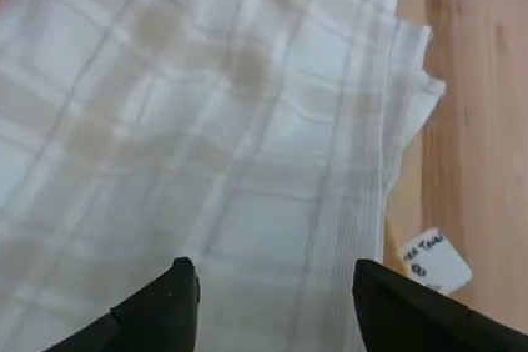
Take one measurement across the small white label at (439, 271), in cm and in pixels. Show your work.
True size ~ 3.6 cm
Edge pixels: (414, 239), (454, 291)
Size in pixels = sqrt((454 - 414)**2 + (291 - 239)**2) = 66 px
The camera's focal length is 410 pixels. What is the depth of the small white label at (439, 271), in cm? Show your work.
Depth = focal length * true size / size in pixels = 410 * 3.6 / 66 = 22.4 cm
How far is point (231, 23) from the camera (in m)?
0.266
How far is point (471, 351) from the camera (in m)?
0.062
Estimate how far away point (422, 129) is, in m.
0.264
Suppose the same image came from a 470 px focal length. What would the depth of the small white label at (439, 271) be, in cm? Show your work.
Depth = focal length * true size / size in pixels = 470 * 3.6 / 66 = 25.6 cm
